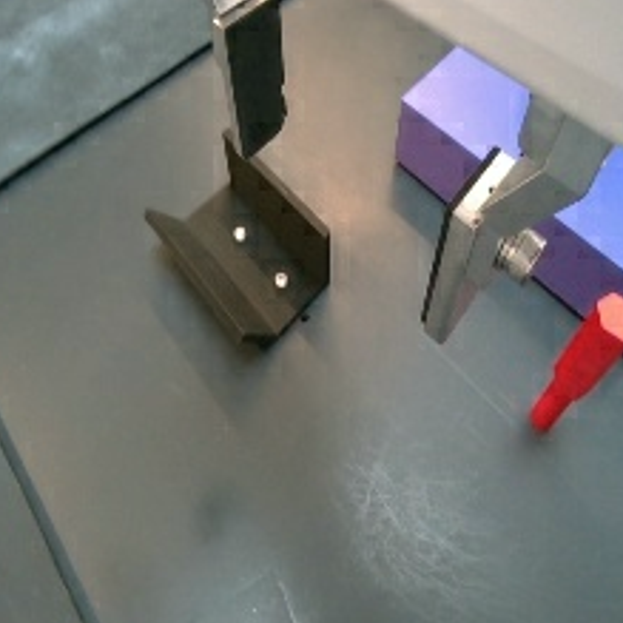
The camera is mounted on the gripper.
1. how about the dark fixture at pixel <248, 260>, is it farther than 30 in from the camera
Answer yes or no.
No
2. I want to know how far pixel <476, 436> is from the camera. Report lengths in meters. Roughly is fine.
Around 0.30 m
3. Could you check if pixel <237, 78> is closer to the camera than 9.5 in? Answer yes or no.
Yes
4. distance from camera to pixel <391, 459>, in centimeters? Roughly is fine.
Around 30 cm
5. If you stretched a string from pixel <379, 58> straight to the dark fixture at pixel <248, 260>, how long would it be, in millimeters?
Around 247 mm
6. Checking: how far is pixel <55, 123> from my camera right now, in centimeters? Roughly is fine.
Around 43 cm
